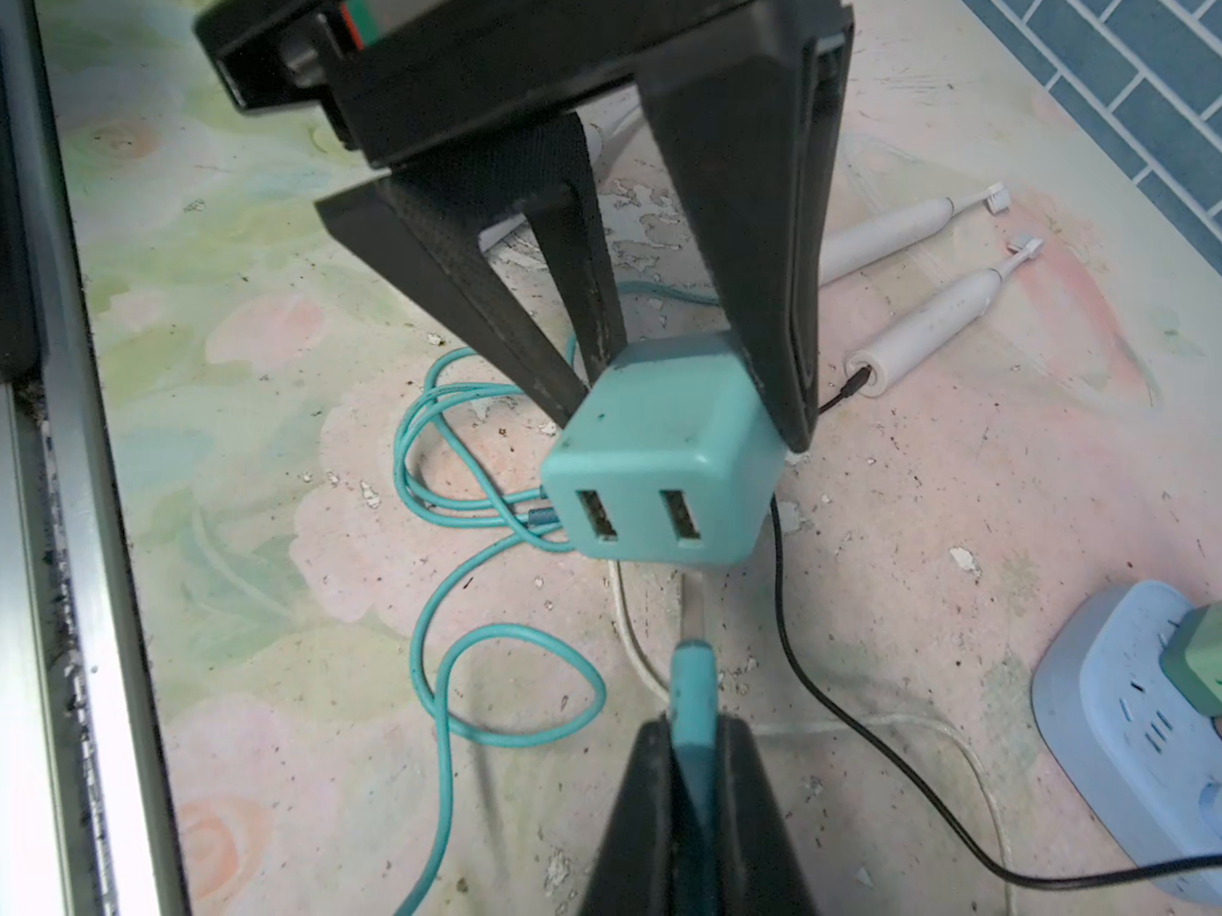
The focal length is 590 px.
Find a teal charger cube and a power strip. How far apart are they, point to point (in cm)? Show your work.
Teal charger cube: pixel (663, 466), depth ≈ 10.6 cm
Power strip: pixel (1174, 796), depth ≈ 22.9 cm
Gap in the image plane ≈ 23.3 cm
Depth gap = 22.9 - 10.6 = 12.3 cm
Straight-line distance = √(gap in the image plane² + depth gap²) = √(23.3² + 12.3²) = 26.3 cm
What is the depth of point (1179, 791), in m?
0.231
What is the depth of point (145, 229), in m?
0.253
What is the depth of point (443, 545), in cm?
22.6
